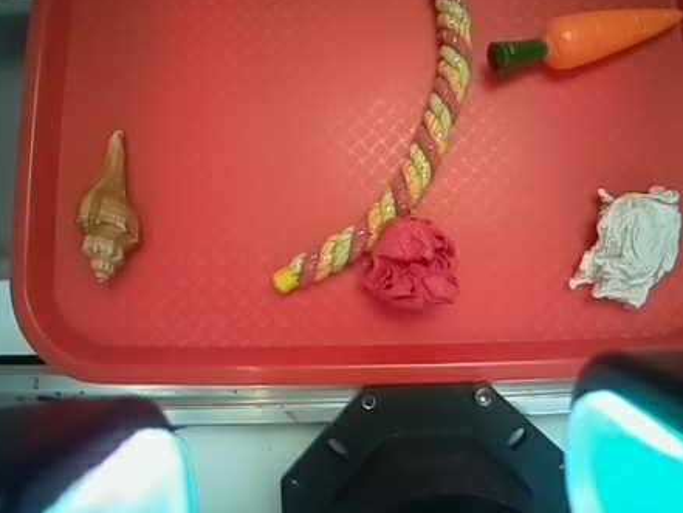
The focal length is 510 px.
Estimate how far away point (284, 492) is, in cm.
26.0
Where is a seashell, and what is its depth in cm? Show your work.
Location: (109, 210)
Endpoints: (77, 212), (129, 203)
Size in the image = sqrt((129 - 77)^2 + (212 - 203)^2) = 53 px
Real size ≈ 2.8 cm
Depth = focal length * real size / size in the image = 510 * 2.8 / 53 = 26.9 cm
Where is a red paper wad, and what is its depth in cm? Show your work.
Location: (411, 265)
Endpoints: (404, 309), (422, 218)
Size in the image = sqrt((422 - 404)^2 + (309 - 218)^2) = 93 px
Real size ≈ 4.7 cm
Depth = focal length * real size / size in the image = 510 * 4.7 / 93 = 25.8 cm
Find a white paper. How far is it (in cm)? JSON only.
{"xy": [628, 245], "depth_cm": 26.7}
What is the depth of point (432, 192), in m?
0.293
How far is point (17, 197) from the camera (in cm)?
27.3
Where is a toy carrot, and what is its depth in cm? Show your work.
Location: (597, 37)
Endpoints: (580, 13), (590, 62)
Size in the image = sqrt((590 - 580)^2 + (62 - 13)^2) = 50 px
Real size ≈ 2.8 cm
Depth = focal length * real size / size in the image = 510 * 2.8 / 50 = 28.6 cm
